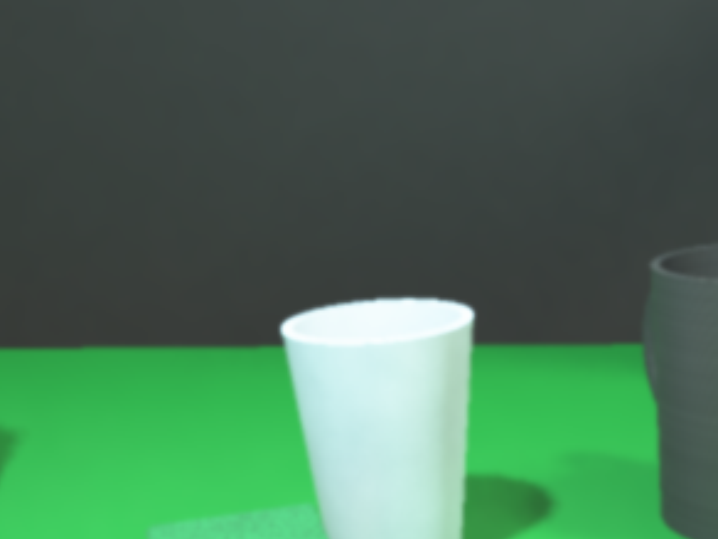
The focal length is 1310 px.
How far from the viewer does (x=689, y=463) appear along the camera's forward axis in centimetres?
48.5

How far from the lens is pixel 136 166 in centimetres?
102.2

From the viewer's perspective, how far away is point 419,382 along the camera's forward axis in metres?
0.453

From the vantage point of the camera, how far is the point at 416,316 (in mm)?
508

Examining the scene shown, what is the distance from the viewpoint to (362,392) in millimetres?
452
